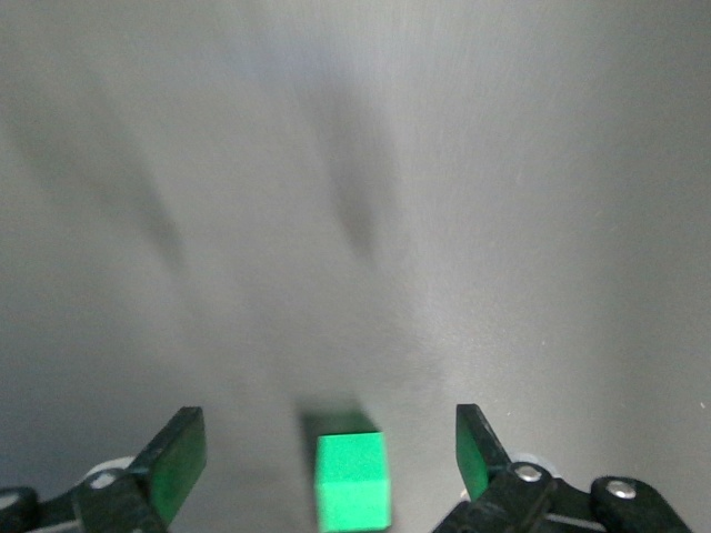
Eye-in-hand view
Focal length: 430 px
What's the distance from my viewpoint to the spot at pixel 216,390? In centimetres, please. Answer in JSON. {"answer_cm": 23.7}
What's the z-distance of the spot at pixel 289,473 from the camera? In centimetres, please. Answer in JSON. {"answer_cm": 25.8}
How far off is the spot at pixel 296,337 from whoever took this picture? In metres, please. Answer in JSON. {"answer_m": 0.228}
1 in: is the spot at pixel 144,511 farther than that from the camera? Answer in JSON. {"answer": true}
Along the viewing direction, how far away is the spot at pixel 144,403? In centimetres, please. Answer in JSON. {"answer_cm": 23.9}
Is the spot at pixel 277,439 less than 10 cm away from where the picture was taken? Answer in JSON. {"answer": false}
